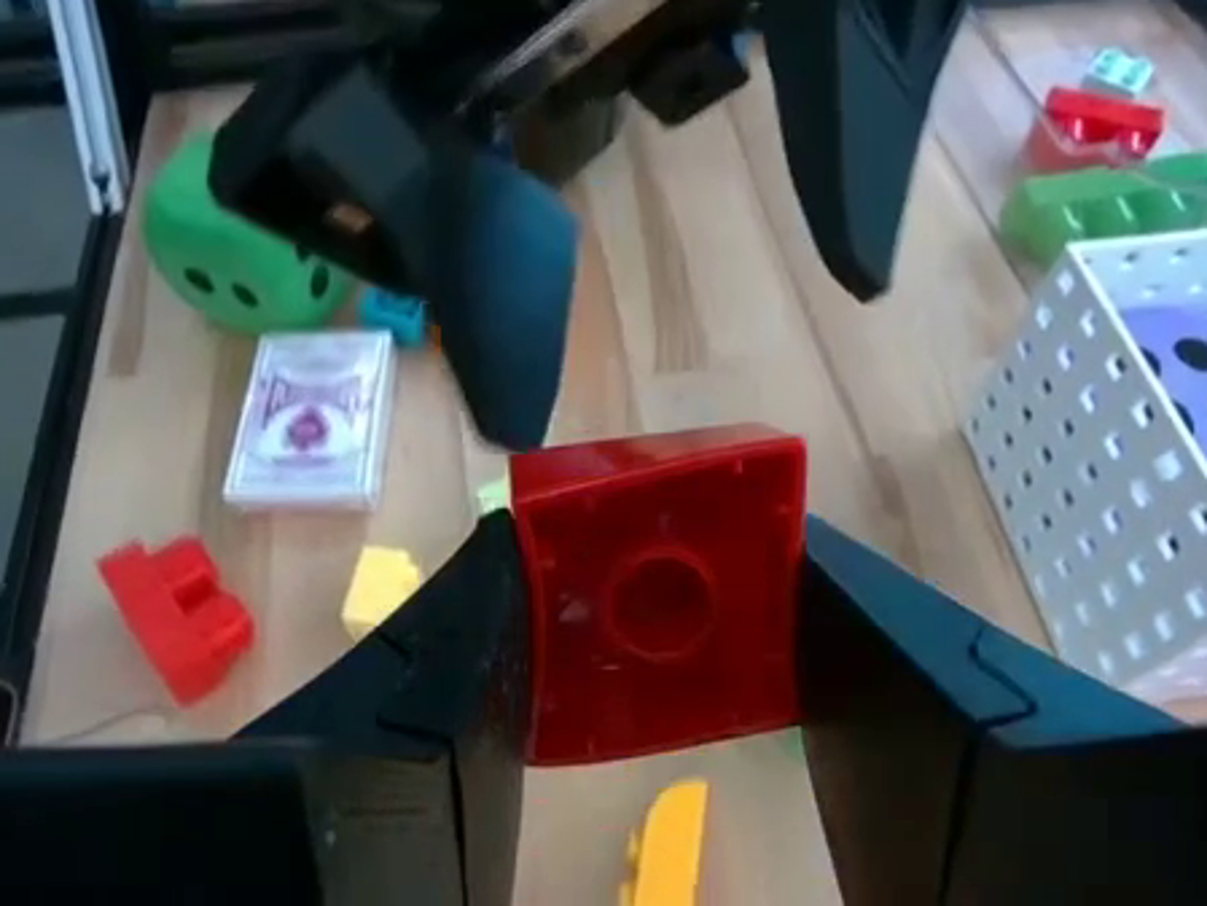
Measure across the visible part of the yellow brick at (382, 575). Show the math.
Real size ~ 3.4 cm
Endpoints: (343, 616), (405, 553)
Size in the image = sqrt((405 - 343)**2 + (616 - 553)**2) = 88 px
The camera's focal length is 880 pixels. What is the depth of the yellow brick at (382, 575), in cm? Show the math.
Distance from the camera = focal length * real size / size in the image = 880 * 3.4 / 88 = 34.0 cm
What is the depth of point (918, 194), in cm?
51.6
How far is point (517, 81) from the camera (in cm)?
17.3
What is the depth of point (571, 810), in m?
0.331
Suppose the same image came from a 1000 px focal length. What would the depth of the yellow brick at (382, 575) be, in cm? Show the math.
Distance from the camera = focal length * real size / size in the image = 1000 * 3.4 / 88 = 38.6 cm
